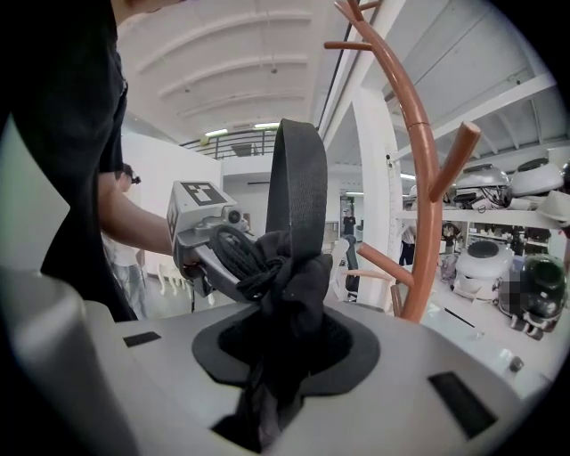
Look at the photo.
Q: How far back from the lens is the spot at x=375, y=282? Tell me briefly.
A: Estimated at 1070mm.
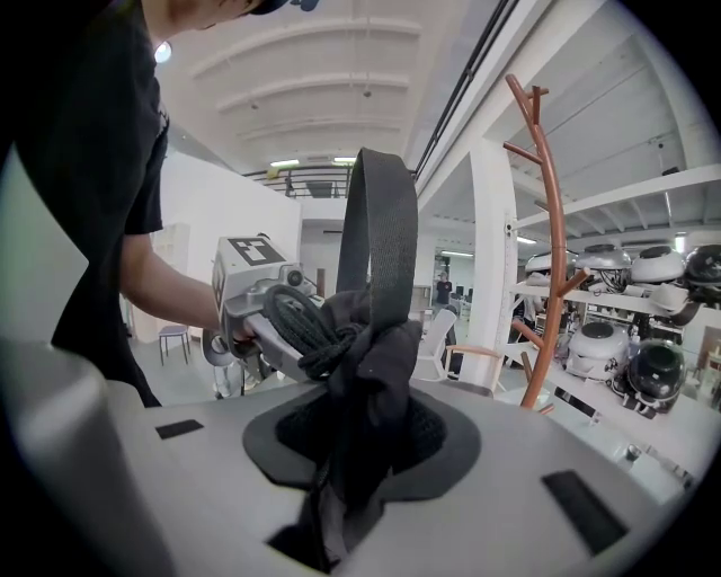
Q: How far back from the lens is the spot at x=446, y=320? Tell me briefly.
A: Estimated at 1494mm.
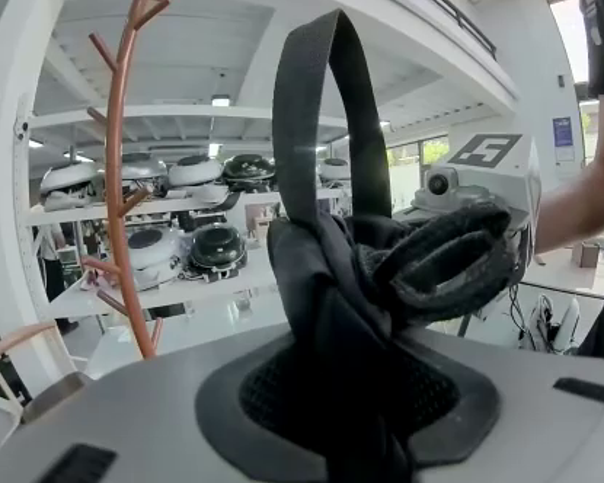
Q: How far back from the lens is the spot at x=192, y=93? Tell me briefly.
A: Estimated at 2743mm.
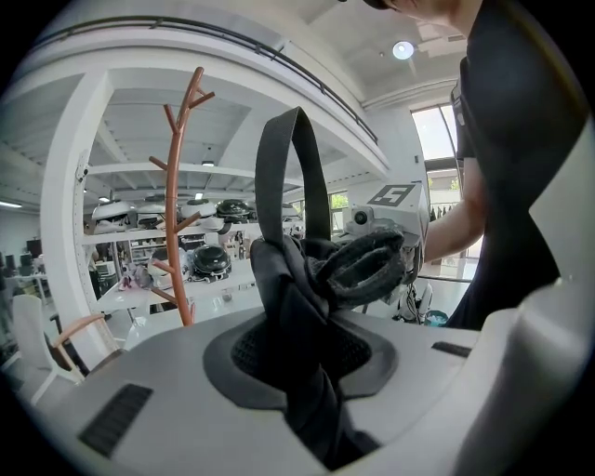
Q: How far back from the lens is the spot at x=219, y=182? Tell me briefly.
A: Estimated at 1296mm.
